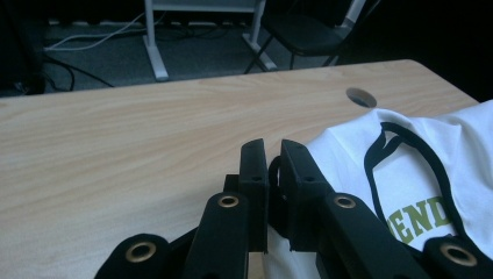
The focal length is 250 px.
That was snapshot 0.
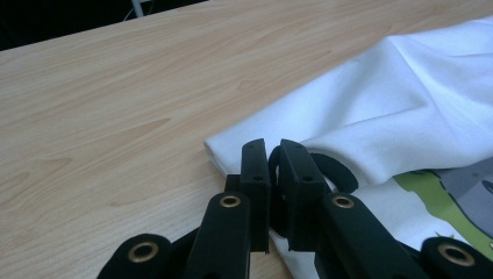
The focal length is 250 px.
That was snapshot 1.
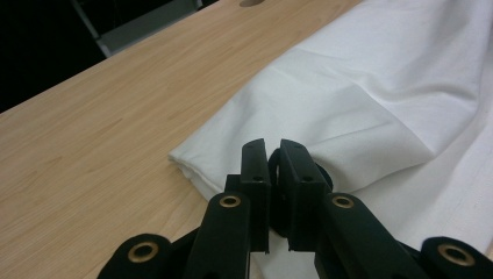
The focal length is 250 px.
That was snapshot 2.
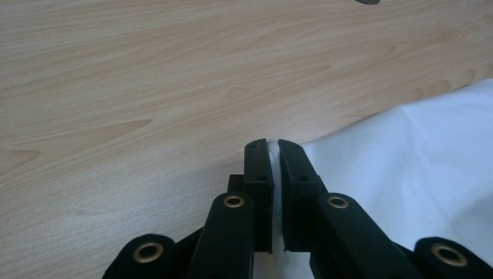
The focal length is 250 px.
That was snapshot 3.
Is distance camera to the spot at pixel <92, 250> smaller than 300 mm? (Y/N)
Y.
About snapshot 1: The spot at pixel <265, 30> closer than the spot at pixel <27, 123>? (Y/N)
N.
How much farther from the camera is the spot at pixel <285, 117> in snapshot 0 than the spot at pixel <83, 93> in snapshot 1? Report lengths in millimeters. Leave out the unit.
98
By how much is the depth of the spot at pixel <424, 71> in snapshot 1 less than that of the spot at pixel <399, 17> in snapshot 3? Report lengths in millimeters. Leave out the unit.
148
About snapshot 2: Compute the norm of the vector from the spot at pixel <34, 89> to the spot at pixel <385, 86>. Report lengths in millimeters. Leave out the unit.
2142
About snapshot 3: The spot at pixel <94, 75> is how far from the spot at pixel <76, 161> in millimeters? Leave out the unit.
79
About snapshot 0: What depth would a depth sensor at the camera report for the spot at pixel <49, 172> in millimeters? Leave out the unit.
209
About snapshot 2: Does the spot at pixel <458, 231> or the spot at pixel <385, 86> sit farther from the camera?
spot at pixel <385, 86>
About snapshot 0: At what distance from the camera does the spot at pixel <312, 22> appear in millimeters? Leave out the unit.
1336
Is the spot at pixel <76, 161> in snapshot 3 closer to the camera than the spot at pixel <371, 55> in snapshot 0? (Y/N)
Y.
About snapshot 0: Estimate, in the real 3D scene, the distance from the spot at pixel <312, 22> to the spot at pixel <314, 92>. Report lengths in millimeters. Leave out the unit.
1141
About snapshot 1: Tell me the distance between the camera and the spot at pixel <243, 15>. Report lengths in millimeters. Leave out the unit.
316
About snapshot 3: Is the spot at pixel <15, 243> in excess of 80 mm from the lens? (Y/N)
Y.
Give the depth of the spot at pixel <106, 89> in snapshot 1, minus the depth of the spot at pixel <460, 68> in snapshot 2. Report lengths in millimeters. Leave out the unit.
38
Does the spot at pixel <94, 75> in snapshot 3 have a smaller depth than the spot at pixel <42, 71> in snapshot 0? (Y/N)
Y.
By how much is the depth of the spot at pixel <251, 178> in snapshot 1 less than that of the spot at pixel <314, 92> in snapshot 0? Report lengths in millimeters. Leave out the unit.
292
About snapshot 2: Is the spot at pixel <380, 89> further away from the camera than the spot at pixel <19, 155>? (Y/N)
N.
